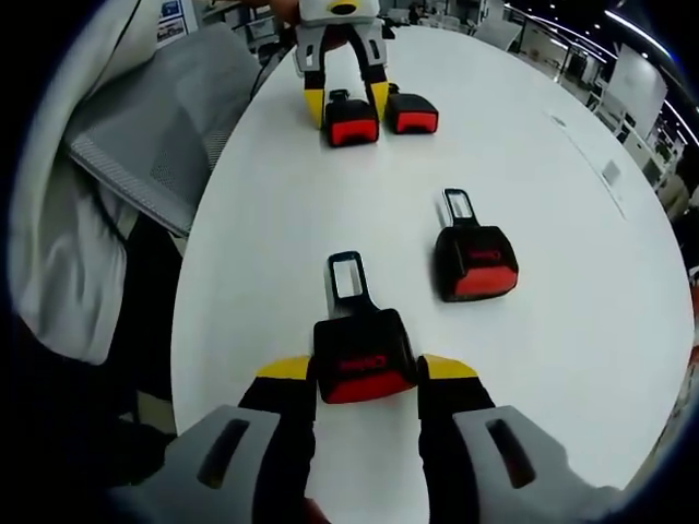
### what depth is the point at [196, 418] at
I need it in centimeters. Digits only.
10.5

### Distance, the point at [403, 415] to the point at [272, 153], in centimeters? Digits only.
26.6

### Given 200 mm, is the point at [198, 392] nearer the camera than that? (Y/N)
Y

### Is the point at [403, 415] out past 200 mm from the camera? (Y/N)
N

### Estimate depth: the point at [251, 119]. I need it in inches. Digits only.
10.7

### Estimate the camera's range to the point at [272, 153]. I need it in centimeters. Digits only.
22.4

